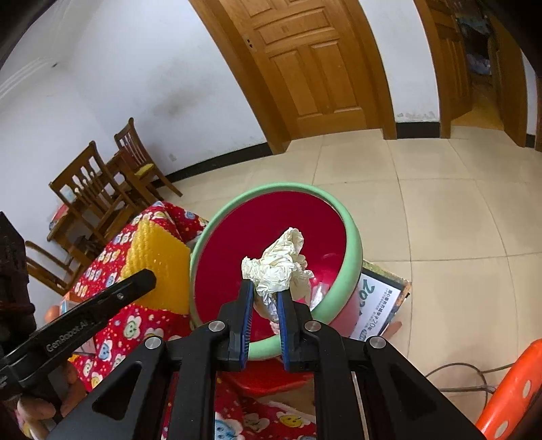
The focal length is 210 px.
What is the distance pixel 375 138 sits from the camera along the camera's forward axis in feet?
4.087

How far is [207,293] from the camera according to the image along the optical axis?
0.309 m

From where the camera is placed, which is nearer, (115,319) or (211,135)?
(115,319)

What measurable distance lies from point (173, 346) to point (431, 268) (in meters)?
0.824

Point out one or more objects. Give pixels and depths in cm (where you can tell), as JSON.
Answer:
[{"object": "framed calendar", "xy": [379, 305], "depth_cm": 35.5}, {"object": "crumpled white paper ball", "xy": [279, 264], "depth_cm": 12.5}, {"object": "orange stool", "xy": [512, 389]}, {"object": "foam net", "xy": [159, 267]}]

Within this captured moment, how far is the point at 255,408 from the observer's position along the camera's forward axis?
0.589ft

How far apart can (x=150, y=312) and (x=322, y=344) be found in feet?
0.721

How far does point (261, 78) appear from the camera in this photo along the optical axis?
1.299m

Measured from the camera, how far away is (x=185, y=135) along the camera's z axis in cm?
174.4

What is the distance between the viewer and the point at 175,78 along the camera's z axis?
1255 millimetres

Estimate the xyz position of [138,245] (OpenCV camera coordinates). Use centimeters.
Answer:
(-11.4, 1.2, 16.1)

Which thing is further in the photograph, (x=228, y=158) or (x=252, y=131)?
(x=228, y=158)

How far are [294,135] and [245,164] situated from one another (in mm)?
499

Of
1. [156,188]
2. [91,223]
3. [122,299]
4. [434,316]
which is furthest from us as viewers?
[156,188]

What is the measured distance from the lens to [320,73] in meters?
1.150

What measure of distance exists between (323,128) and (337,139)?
0.572ft

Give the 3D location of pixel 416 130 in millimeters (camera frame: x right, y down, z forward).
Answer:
(1019, -688, 1030)

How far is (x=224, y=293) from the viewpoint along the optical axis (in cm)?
34.5
